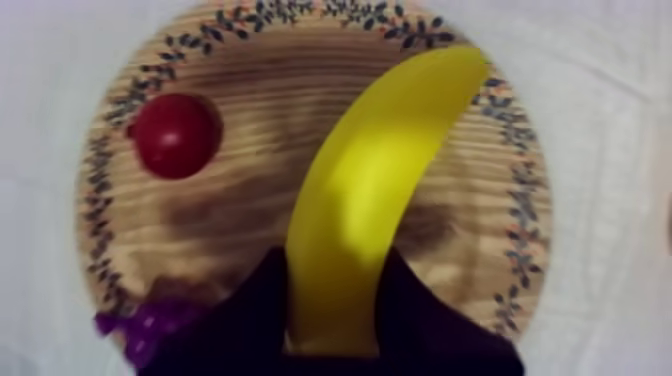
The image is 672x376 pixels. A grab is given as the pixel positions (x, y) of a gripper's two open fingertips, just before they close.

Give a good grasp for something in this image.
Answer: [[181, 195], [193, 79]]

